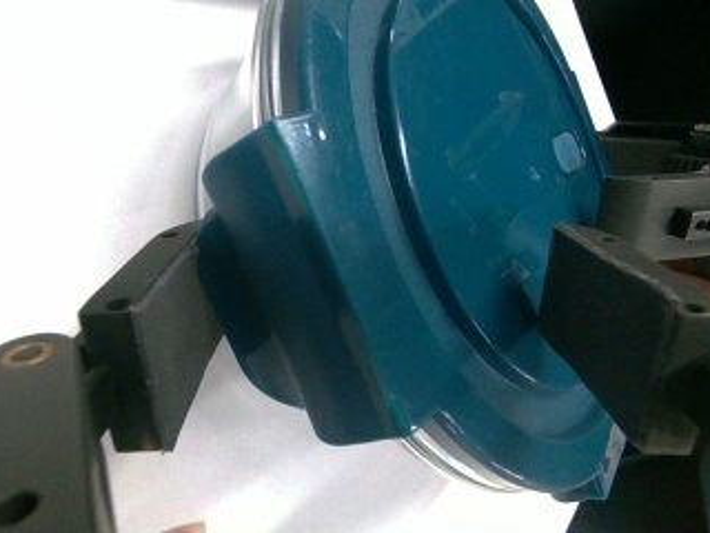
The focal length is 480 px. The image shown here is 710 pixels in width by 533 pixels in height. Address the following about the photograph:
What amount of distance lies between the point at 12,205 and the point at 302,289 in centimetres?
7.5

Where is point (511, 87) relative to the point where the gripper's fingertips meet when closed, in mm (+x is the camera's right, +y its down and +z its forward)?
(33, -38, 6)

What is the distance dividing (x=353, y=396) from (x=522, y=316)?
0.040 m

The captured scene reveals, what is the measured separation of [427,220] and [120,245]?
0.079 m

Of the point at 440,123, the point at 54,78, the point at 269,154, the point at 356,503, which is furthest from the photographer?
the point at 356,503

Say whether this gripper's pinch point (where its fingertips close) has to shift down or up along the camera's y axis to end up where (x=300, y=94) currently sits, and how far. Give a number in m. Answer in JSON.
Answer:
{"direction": "up", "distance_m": 0.019}

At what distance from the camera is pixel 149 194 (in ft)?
0.407

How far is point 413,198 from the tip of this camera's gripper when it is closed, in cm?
3.4

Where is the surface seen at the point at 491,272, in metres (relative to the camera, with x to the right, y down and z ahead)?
(0.025, 0.001, 0.090)

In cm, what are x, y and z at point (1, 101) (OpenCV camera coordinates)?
(-7.8, -3.6, 10.4)

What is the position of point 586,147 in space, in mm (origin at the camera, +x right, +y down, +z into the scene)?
(72, -37, 150)

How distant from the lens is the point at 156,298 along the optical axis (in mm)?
66

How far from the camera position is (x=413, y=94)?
3.30 inches

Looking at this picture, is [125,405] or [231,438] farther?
[231,438]

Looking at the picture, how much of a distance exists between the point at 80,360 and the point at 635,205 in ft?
0.405

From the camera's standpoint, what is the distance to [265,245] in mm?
66

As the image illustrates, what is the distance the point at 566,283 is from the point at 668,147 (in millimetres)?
148

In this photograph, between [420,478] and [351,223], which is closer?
[351,223]

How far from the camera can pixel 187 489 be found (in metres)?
0.113

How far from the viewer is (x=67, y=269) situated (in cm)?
10.6

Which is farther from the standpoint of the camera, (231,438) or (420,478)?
(420,478)

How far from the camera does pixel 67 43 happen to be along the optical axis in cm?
11.8

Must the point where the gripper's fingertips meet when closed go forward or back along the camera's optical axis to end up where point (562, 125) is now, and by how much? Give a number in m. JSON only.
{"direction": "forward", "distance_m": 0.029}

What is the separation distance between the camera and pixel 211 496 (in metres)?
0.117

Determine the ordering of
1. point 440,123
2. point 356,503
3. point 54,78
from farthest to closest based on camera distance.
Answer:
point 356,503
point 54,78
point 440,123

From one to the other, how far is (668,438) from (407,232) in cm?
4.7

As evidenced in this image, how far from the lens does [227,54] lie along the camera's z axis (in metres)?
0.153
